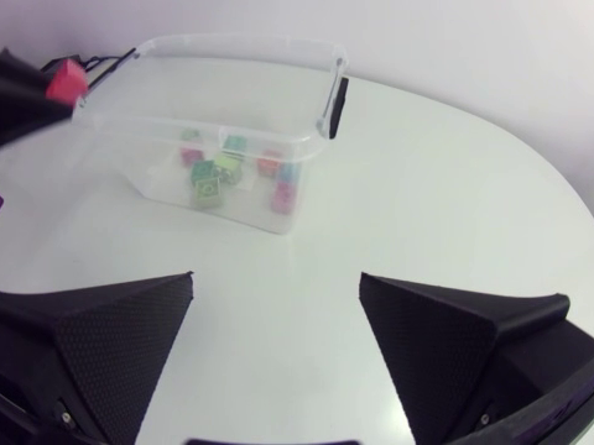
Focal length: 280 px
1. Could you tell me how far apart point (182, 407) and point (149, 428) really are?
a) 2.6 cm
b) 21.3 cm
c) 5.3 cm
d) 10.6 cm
c)
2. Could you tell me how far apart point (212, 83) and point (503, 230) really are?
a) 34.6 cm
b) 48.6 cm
b)
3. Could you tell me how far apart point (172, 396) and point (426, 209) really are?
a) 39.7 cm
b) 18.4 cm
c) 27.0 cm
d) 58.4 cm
a)
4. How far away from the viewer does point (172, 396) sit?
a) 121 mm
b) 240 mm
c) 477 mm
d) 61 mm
b)
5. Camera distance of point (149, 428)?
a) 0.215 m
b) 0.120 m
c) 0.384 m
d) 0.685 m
a)
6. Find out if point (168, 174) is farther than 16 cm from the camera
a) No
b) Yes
b)
